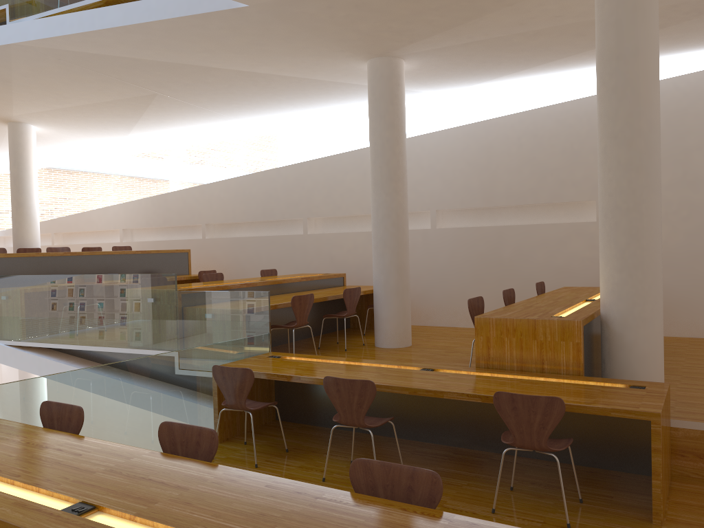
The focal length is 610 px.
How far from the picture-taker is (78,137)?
37.0 ft

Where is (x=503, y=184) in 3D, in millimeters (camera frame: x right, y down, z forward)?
(2005, -1050, 8063)

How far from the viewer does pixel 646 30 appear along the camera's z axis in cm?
430

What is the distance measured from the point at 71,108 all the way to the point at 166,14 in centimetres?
451

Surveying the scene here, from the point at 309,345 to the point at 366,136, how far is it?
359 cm

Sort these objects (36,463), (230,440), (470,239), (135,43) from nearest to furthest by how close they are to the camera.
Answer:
(36,463)
(230,440)
(135,43)
(470,239)

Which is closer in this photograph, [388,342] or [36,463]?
[36,463]

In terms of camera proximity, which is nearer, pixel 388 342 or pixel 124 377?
pixel 124 377

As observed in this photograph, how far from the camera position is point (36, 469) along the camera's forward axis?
2627 mm

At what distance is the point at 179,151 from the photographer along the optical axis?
36.8 feet

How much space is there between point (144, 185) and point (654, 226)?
9.68m

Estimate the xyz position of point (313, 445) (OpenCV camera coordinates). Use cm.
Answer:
(-30, 140, 470)

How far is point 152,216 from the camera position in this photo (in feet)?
37.7

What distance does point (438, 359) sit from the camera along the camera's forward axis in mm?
6095

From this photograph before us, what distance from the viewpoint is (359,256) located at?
9.22 metres

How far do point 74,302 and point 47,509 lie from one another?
481 cm

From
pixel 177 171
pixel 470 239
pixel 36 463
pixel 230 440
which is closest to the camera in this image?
pixel 36 463

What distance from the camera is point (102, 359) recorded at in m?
6.77

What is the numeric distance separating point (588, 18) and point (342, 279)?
15.0 ft

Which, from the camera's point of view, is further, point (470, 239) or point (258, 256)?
point (258, 256)

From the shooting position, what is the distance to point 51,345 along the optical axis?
22.2 ft

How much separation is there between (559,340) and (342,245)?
545 cm

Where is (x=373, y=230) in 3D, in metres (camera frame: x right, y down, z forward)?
(0.25, -0.38, 6.97)
